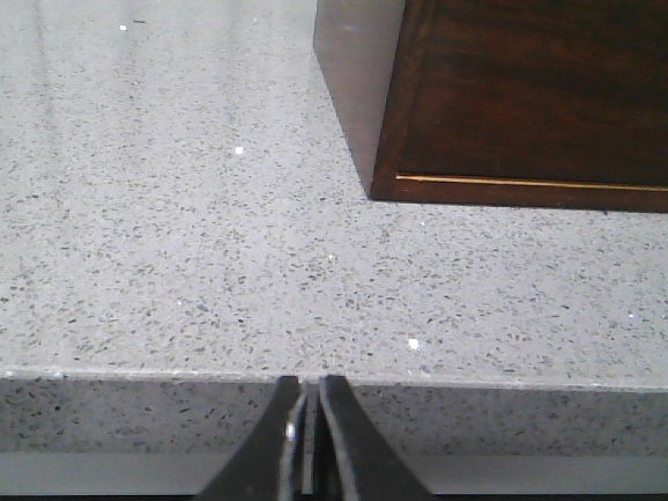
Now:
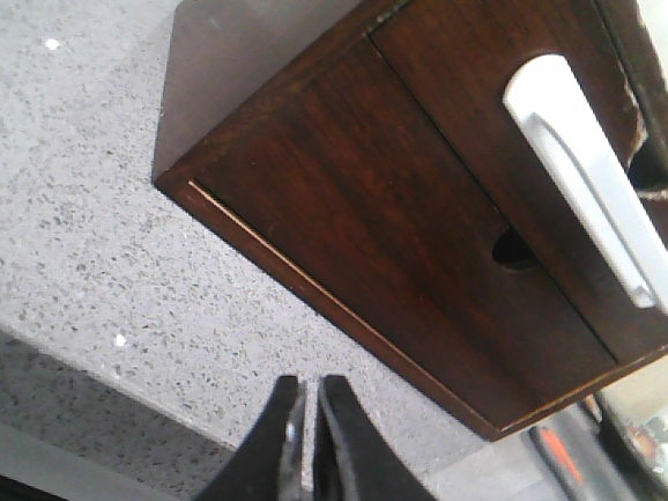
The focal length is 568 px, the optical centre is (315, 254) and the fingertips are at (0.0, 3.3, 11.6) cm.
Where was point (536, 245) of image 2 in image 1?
out of view
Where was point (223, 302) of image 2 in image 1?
[492, 259]
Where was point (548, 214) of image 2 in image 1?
out of view
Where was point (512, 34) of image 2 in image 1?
out of view
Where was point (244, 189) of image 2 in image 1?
[446, 149]
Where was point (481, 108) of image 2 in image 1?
out of view
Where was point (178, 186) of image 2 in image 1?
[391, 187]
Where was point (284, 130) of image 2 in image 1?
[444, 72]
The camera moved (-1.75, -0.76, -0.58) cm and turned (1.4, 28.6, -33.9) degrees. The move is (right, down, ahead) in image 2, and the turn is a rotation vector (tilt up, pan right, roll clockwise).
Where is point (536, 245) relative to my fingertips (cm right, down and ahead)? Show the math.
Match in image 1: out of view, so can't triangulate
Estimated depth ≈ 31.5 cm
Right of the camera = (x - centre x) × depth / focal length = (536 - 315) × 31.5 / 568 = 12.3 cm
Down from the camera = (y - centre y) × depth / focal length = (245 - 254) × 31.5 / 568 = -0.5 cm
Offset = (right, down, depth) - fingertips = (12.3, -0.5, 31.5) - (0.0, 3.3, 11.6) = (12.3, -3.8, 19.9) cm
If I closed now, would that point be between the fingertips? no
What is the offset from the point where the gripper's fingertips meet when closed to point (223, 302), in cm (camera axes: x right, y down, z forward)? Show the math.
Match in image 1: (492, 259)
Lens distortion: small
Corrected for the turn = (492, 259) rotated by (-1.4, -28.6, 33.9) degrees = (181, 286)
Parallax in x = 181 - 223 = -42 px
Pixels from centre = 181 - 315 = -134 px
Depth = (focal length × move right - pixels from centre × move ahead) / parallax = (568 × (-1.75) - (-134) × (-0.58)) / (-42) = (-994 - 77.72) / (-42) = -1071.72 / (-42) = 25.5 cm
Right of the camera = (x - centre x) × depth / focal length = (223 - 315) × 25.5 / 568 = -4.1 cm
Down from the camera = (y - centre y) × depth / focal length = (302 - 254) × 25.5 / 568 = 2.2 cm
Offset = (right, down, depth) - fingertips = (-4.1, 2.2, 25.5) - (0.0, 3.3, 11.6) = (-4.1, -1.1, 13.9) cm
If I closed now, would that point be between the fingertips? no
